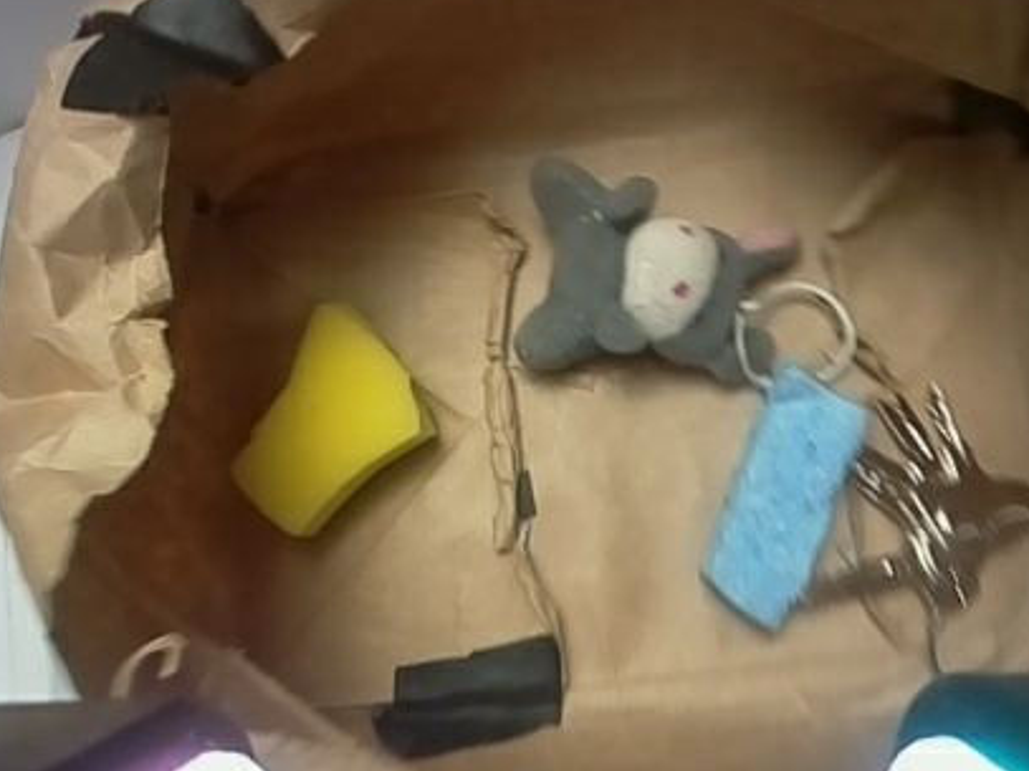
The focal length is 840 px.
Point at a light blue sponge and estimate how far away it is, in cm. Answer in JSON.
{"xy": [810, 431], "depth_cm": 23.3}
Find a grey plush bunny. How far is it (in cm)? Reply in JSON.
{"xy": [635, 279], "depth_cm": 22.2}
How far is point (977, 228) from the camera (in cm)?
25.6
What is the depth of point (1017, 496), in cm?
24.8
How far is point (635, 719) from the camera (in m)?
0.246
